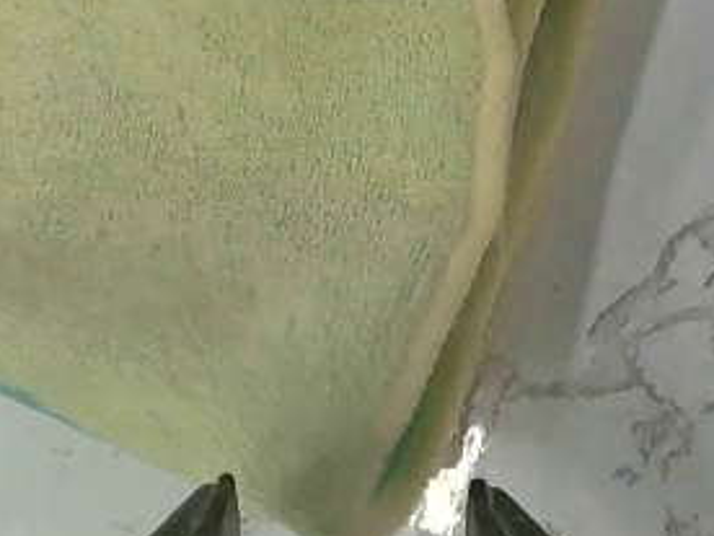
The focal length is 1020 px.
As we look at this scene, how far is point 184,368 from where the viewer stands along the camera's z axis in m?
0.190

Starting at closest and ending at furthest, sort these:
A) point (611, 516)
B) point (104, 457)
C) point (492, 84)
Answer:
point (492, 84) → point (611, 516) → point (104, 457)

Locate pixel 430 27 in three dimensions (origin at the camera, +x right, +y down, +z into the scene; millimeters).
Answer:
(12, -38, 166)

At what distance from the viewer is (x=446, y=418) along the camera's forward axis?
178 millimetres

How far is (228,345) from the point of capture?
0.611 ft

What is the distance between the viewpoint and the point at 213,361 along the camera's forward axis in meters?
0.187

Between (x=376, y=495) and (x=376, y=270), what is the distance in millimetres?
39

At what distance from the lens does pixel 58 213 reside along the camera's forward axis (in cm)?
21.3

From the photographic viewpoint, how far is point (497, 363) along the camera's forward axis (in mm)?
192

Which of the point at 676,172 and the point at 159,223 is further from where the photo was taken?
the point at 159,223

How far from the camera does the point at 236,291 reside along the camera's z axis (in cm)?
18.8

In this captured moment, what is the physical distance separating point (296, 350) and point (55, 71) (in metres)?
0.084

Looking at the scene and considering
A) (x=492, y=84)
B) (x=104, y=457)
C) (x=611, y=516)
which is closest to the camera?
(x=492, y=84)

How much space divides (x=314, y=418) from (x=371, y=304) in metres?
0.022

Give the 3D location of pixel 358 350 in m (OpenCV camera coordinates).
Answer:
(0.000, 0.014, 0.173)

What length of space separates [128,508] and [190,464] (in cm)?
6.0

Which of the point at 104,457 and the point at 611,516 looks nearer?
the point at 611,516

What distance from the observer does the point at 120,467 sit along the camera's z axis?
9.50 inches

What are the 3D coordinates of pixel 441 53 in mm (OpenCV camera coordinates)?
(13, -34, 166)

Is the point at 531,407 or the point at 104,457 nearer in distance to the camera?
the point at 531,407

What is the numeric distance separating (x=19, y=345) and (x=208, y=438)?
52 mm

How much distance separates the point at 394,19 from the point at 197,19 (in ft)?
0.145

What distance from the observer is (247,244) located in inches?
7.43
